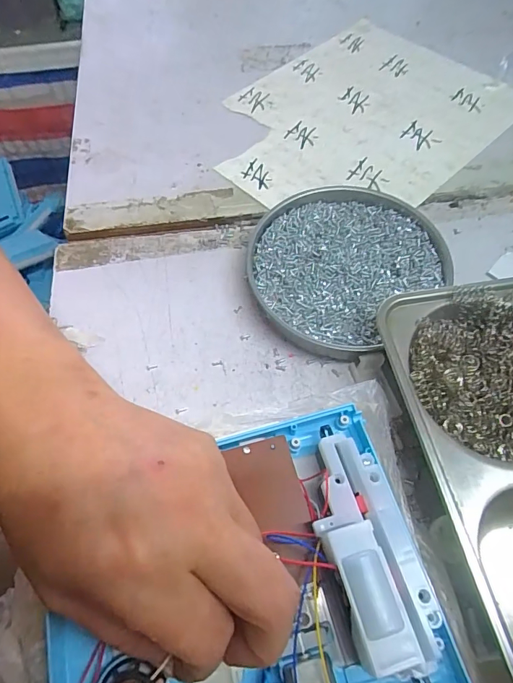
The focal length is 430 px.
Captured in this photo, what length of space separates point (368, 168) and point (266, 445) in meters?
0.258

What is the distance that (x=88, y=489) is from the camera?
0.148 meters

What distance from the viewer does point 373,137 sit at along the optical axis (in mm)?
384

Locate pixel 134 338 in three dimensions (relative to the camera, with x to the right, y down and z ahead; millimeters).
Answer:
(-83, -2, 297)

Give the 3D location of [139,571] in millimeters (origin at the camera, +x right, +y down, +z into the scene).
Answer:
(-36, 71, 135)

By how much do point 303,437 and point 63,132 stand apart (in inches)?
44.05

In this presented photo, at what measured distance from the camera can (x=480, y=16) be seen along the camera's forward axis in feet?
1.603

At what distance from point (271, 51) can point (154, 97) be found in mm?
137

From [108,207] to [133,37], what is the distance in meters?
0.263

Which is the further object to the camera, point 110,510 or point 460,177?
point 460,177

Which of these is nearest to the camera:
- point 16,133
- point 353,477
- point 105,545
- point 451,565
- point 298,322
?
point 105,545

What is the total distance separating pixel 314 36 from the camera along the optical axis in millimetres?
467

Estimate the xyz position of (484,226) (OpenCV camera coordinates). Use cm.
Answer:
(18.2, -9.2, 34.6)

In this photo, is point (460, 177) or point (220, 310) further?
point (460, 177)

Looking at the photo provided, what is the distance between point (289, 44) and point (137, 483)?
19.12 inches

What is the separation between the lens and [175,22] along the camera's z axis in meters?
0.489

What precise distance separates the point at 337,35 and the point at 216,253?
1.032 feet

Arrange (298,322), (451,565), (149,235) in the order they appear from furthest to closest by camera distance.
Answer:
(149,235)
(298,322)
(451,565)

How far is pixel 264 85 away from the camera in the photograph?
0.424 metres

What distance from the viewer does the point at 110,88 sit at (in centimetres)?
42.8

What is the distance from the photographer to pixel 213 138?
38.5 cm

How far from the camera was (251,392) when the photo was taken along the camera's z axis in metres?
0.280

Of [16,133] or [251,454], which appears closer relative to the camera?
[251,454]
